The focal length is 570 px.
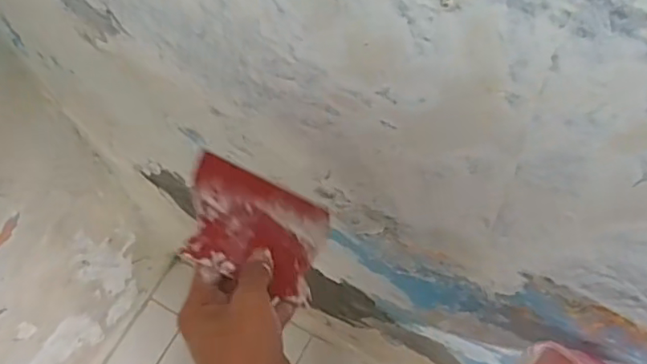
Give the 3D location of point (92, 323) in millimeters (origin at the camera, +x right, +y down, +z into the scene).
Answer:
(-511, 313, 1262)

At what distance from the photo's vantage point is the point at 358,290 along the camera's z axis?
0.802 metres

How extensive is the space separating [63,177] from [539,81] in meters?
0.859

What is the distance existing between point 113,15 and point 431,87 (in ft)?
0.940

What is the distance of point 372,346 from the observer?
138.4 cm

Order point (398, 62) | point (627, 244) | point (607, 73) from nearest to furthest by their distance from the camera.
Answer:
point (607, 73) < point (398, 62) < point (627, 244)

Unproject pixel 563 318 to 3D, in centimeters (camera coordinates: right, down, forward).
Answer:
(21.3, 12.1, 50.6)

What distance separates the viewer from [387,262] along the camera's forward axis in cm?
62.5

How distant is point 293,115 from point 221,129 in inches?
5.20

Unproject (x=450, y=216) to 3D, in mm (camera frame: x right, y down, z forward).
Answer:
(101, 28, 454)

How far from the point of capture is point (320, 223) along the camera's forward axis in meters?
0.495

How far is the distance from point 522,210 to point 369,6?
0.595ft

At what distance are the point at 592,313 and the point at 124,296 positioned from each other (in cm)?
110.3

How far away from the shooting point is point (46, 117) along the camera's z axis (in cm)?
84.0

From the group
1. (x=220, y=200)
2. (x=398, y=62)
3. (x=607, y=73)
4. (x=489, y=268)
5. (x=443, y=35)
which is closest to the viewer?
(x=607, y=73)

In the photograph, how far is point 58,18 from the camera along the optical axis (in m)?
0.539

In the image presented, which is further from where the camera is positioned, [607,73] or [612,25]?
[607,73]

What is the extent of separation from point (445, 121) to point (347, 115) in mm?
80

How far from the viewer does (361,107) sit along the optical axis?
0.381 metres

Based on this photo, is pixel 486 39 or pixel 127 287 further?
pixel 127 287

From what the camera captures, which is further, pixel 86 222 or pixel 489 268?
pixel 86 222

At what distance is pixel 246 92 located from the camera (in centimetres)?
45.5

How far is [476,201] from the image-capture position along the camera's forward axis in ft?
1.342
